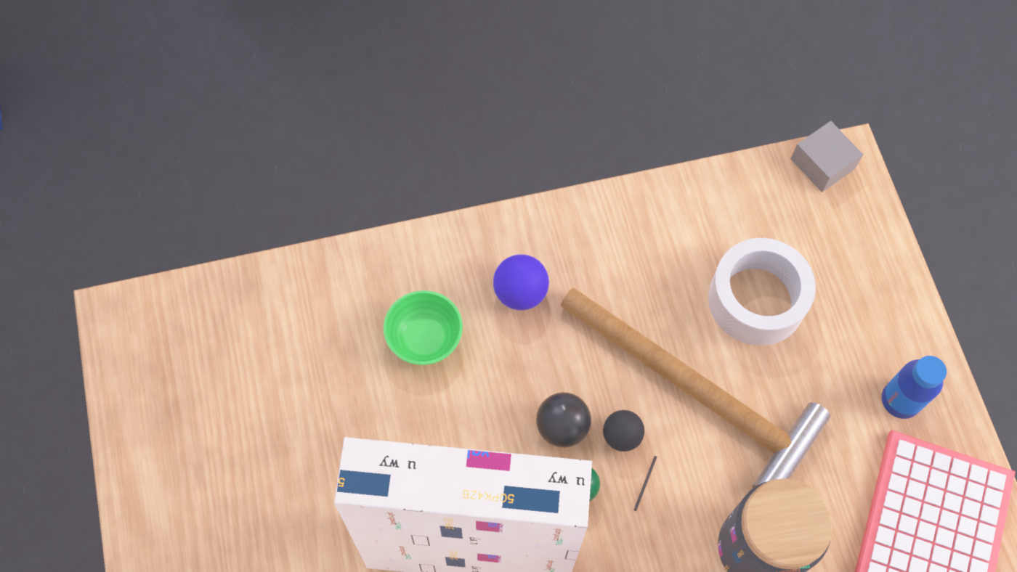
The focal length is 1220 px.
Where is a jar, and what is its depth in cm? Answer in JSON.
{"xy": [776, 529], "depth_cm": 111.5}
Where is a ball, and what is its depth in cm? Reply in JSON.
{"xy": [521, 282], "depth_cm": 128.1}
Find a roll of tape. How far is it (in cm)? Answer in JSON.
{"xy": [774, 263], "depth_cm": 133.1}
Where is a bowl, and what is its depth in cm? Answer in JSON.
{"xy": [423, 327], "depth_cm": 131.7}
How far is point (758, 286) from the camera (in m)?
1.346
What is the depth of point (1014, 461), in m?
2.175
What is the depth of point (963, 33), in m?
2.534
